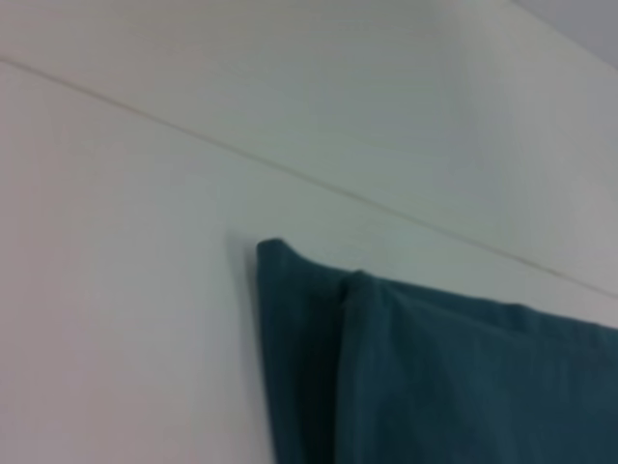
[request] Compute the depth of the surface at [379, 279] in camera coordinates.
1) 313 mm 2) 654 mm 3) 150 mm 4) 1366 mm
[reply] 1
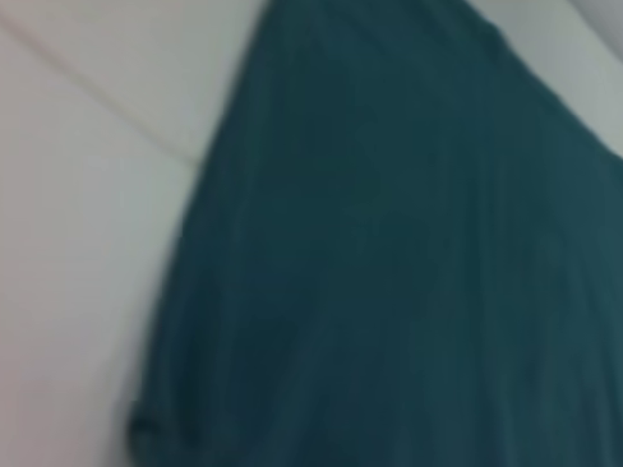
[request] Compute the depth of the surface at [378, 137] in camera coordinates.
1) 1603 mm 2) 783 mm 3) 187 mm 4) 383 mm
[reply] 4
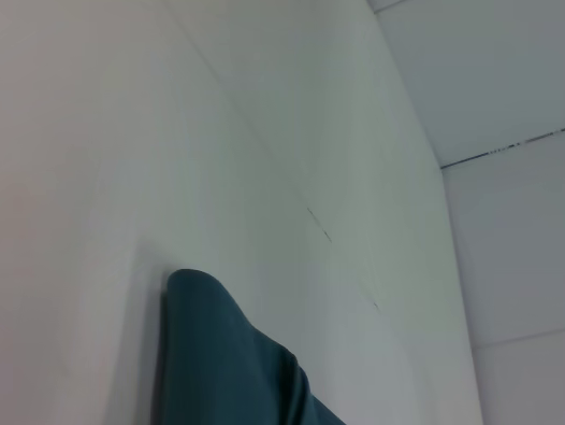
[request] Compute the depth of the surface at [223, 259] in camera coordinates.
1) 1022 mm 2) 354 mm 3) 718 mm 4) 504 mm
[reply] 2
